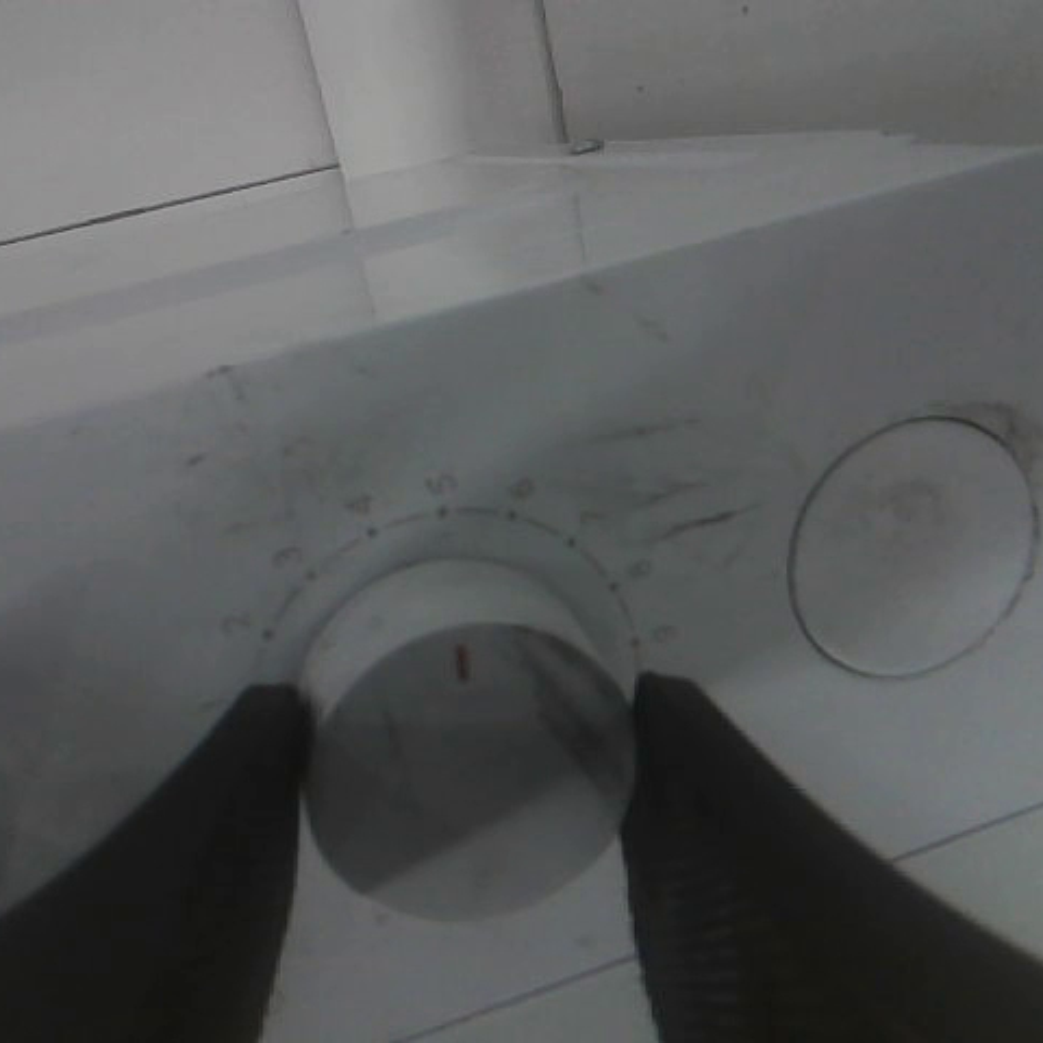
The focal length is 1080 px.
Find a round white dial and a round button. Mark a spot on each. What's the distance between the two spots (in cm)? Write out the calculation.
Round white dial: pixel (461, 698), depth ≈ 11.4 cm
Round button: pixel (909, 544), depth ≈ 14.5 cm
Difference in the image plane ≈ 6.1 cm
Depth difference = 14.5 - 11.4 = 3.1 cm
Distance = sqrt(difference in the image plane^2 + depth difference^2) = sqrt(6.1^2 + 3.1^2) = 6.8 cm
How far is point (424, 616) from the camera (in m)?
0.116
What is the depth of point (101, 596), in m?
0.122
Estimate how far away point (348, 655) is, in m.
0.117
